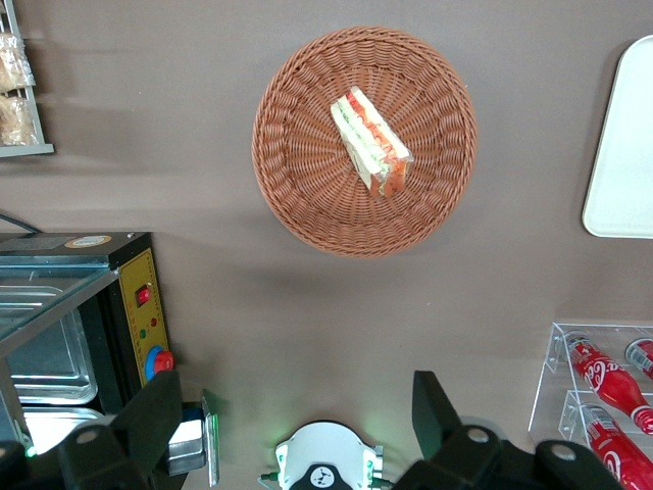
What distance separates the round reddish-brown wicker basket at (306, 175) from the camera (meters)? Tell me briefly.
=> Roughly 0.573m.
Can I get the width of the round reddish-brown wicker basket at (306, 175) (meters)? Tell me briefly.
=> Somewhere near 0.290m.
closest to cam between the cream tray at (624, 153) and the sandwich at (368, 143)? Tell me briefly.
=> The sandwich sits closer.
